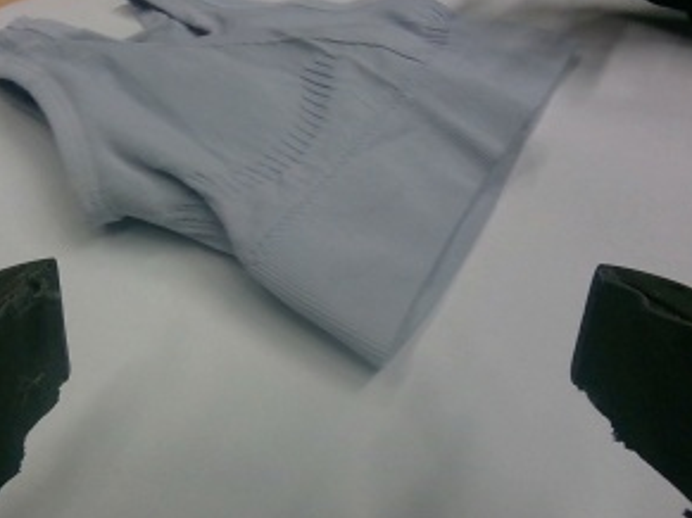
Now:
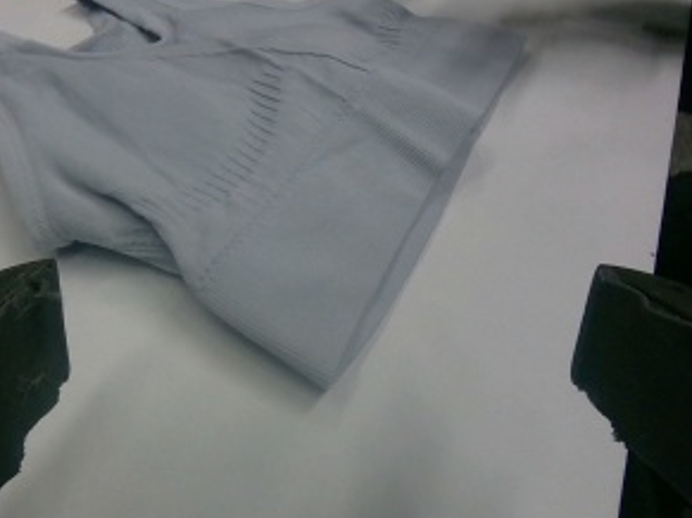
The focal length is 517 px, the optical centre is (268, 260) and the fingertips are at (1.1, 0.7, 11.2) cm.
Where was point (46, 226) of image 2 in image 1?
[98, 200]
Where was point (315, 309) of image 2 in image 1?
[368, 288]
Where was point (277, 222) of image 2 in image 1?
[329, 202]
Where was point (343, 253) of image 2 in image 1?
[396, 236]
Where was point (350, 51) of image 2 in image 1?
[400, 46]
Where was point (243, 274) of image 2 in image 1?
[296, 250]
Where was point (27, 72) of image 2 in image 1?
[83, 56]
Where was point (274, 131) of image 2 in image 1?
[326, 117]
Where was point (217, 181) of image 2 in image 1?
[270, 162]
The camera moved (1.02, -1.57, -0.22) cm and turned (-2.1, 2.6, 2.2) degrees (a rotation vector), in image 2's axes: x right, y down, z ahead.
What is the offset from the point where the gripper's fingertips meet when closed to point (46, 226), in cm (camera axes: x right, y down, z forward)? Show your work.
Match in image 1: (98, 200)
Lens distortion: small
Without the rotation = (98, 200) rotated by (2.1, -2.6, -2.2) degrees = (68, 187)
Disparity in y = 187 − 226 = -39 px
Pixels from centre = 187 − 260 = -73 px
Depth = (focal length × move down − pixels from centre × move ahead) / disparity = (517 × (-1.57) − (-73) × (-0.22)) / (-39) = (-811.69 − 16.06) / (-39) = -827.75 / (-39) = 21.2 cm
Right of the camera = (x − centre x) × depth / focal length = (46 − 268) × 21.2 / 517 = -9.1 cm
Down from the camera = (y − centre y) × depth / focal length = (226 − 260) × 21.2 / 517 = -1.4 cm
Offset = (right, down, depth) − fingertips = (-9.1, -1.4, 21.2) − (1.1, 0.7, 11.2) = (-10.2, -2.1, 10.0) cm
Is that point where the fingertips would close? no
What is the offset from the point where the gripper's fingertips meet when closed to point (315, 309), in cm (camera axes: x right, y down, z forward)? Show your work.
Match in image 1: (368, 288)
Lens distortion: small
Without the rotation = (368, 288) rotated by (2.1, -2.6, -2.2) degrees = (344, 266)
Disparity in y = 266 − 309 = -43 px
Pixels from centre = 266 − 260 = 6 px
Depth = (focal length × move down − pixels from centre × move ahead) / disparity = (517 × (-1.57) − 6 × (-0.22)) / (-43) = (-811.69 − (-1.32)) / (-43) = -810.37 / (-43) = 18.8 cm
Right of the camera = (x − centre x) × depth / focal length = (315 − 268) × 18.8 / 517 = 1.7 cm
Down from the camera = (y − centre y) × depth / focal length = (309 − 260) × 18.8 / 517 = 1.8 cm
Offset = (right, down, depth) − fingertips = (1.7, 1.8, 18.8) − (1.1, 0.7, 11.2) = (0.6, 1.1, 7.6) cm
Is that point where the fingertips would close? no
